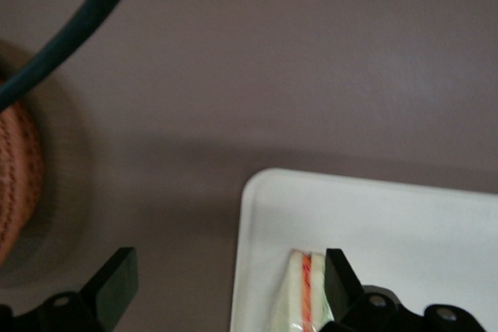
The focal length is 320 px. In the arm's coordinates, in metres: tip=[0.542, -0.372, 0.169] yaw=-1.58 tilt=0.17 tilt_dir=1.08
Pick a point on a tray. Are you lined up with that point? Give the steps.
Tray: pixel (403, 229)
Going straight down, the gripper lands at: (268, 188)
Offset right in the image ≈ 0.130 m
Offset up in the image ≈ -0.039 m
Image right, in the arm's axes = (cos(yaw), sin(yaw)) = (cos(-1.58), sin(-1.58)) = (-0.009, -1.000)
Image up, in the arm's axes = (-sin(yaw), cos(yaw)) = (1.000, -0.009)
Move = offset right × image right + offset up × image up = 0.130 × (-0.009, -1.000) + (-0.039) × (1.000, -0.009) = (-0.040, -0.130) m
Goal = tip + move = (0.542, -0.372) + (-0.040, -0.130) = (0.502, -0.502) m
Distance to move = √((-0.040)² + (-0.130)²) = 0.136 m
Lined up (within 0.02 m)? 0.136 ≥ 0.02, so no
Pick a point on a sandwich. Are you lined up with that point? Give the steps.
Sandwich: pixel (303, 297)
Going straight down, the gripper lands at: (268, 188)
Offset right in the image ≈ 0.035 m
Offset up in the image ≈ -0.097 m
Image right, in the arm's axes = (cos(yaw), sin(yaw)) = (cos(-1.58), sin(-1.58)) = (-0.009, -1.000)
Image up, in the arm's axes = (-sin(yaw), cos(yaw)) = (1.000, -0.009)
Move = offset right × image right + offset up × image up = 0.035 × (-0.009, -1.000) + (-0.097) × (1.000, -0.009) = (-0.097, -0.034) m
Goal = tip + move = (0.542, -0.372) + (-0.097, -0.034) = (0.445, -0.406) m
Distance to move = √((-0.097)² + (-0.034)²) = 0.103 m
Lined up (within 0.02 m)? 0.103 ≥ 0.02, so no
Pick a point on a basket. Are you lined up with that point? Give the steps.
Basket: pixel (11, 187)
Going straight down, the gripper lands at: (268, 188)
Offset right in the image ≈ -0.240 m
Offset up in the image ≈ 0.007 m
Image right, in the arm's axes = (cos(yaw), sin(yaw)) = (cos(-1.58), sin(-1.58)) = (-0.009, -1.000)
Image up, in the arm's axes = (-sin(yaw), cos(yaw)) = (1.000, -0.009)
Move = offset right × image right + offset up × image up = -0.240 × (-0.009, -1.000) + 0.007 × (1.000, -0.009) = (0.009, 0.240) m
Goal = tip + move = (0.542, -0.372) + (0.009, 0.240) = (0.551, -0.132) m
Distance to move = √(0.009² + 0.240²) = 0.240 m
Lined up (within 0.02 m)? 0.240 ≥ 0.02, so no
